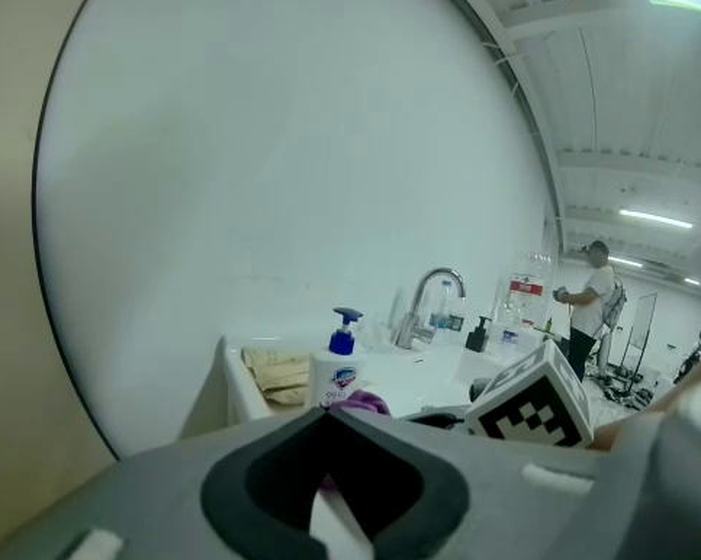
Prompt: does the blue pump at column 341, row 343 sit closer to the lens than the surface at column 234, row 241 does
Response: yes

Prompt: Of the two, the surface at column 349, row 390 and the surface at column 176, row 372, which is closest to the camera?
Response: surface at column 349, row 390

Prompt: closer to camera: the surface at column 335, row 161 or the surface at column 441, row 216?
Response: surface at column 335, row 161

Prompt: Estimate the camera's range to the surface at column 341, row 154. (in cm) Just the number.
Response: 49.1

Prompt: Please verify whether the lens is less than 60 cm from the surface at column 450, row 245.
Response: no

